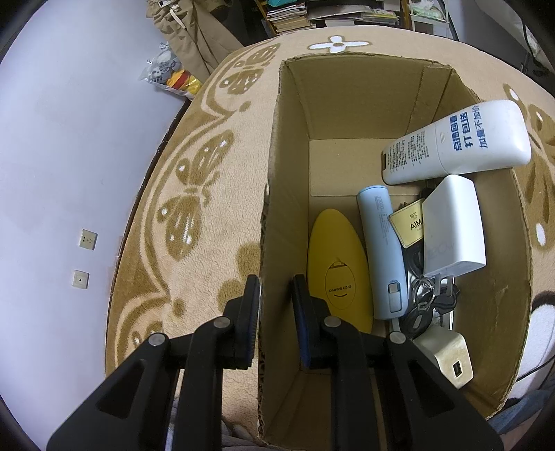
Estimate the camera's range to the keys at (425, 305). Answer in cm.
Around 12.5 centimeters.
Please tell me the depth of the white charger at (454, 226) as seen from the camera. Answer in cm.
Around 10.1 centimeters.
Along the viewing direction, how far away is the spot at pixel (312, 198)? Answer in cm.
Around 20.8 centimeters.
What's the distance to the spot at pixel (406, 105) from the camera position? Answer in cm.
Around 14.6 centimeters.
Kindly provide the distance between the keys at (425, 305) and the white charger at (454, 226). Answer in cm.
Around 6.5 centimeters.
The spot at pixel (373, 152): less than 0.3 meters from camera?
Yes.
